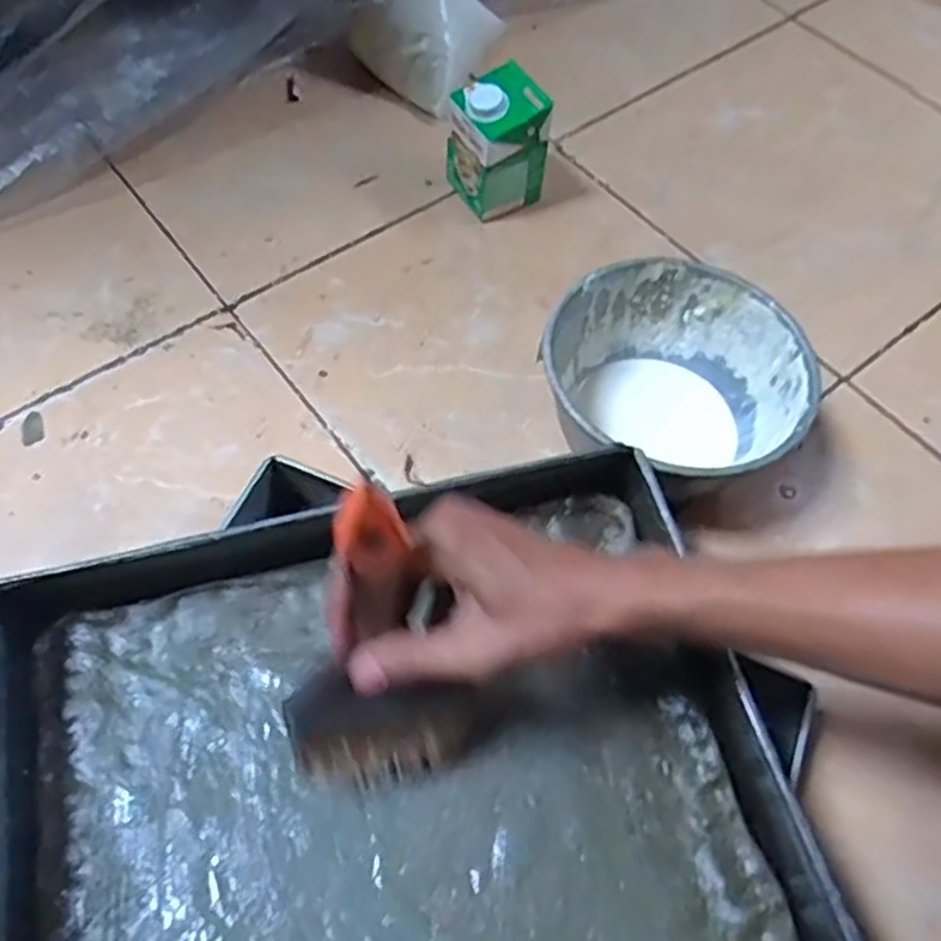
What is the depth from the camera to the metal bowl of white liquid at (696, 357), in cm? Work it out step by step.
Edges: (545, 373), (821, 373)
Real size across the line of sight: about 21.7 cm
Size in the image = 821 - 545 = 276 px
Focal length: about 790 px
Distance = focal length * real size / size in the image = 790 * 21.7 / 276 = 62.1 cm
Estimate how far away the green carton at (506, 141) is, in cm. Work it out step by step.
Edges: (504, 62), (495, 219)
Real size across the line of sight: about 15.4 cm
Size in the image = sqrt((504 - 495)^2 + (219 - 62)^2) = 157 px
Distance = focal length * real size / size in the image = 790 * 15.4 / 157 = 77.5 cm
